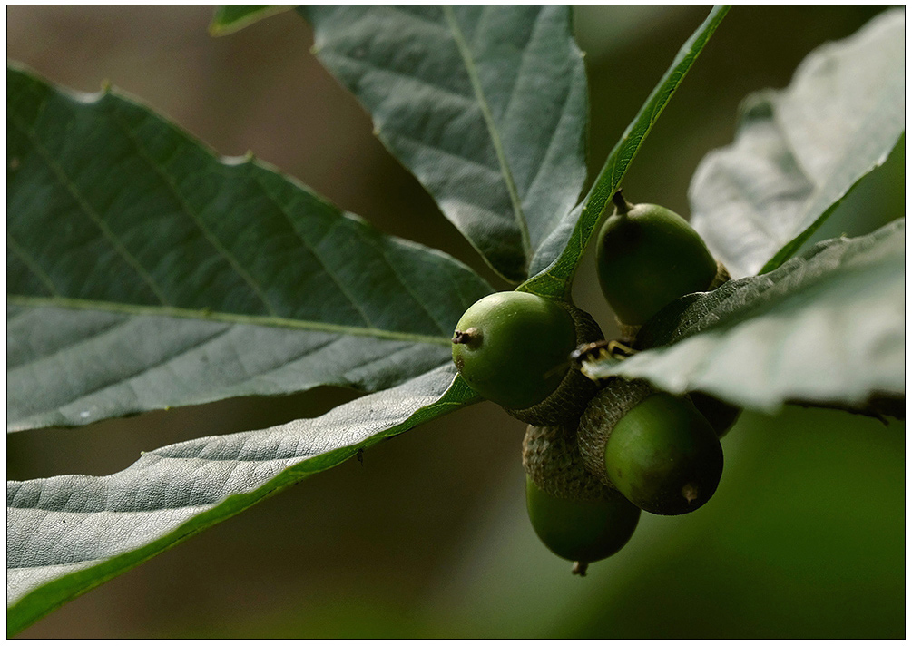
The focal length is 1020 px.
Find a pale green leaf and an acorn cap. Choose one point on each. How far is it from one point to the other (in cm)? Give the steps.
Pale green leaf: at (185, 493), depth ~ 13.3 cm
Acorn cap: at (570, 382), depth ~ 13.1 cm
Gap across the image ~ 5.2 cm
Depth gap = 13.3 - 13.1 = 0.2 cm
Total distance = sqrt(gap across the image**2 + depth gap**2) = sqrt(5.2**2 + 0.2**2) = 5.2 cm
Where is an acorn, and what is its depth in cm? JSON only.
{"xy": [525, 354], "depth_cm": 12.4}
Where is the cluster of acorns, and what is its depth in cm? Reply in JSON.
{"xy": [611, 416], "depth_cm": 12.7}
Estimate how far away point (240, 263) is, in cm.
17.3
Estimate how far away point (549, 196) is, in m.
0.163
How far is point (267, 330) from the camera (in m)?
0.168
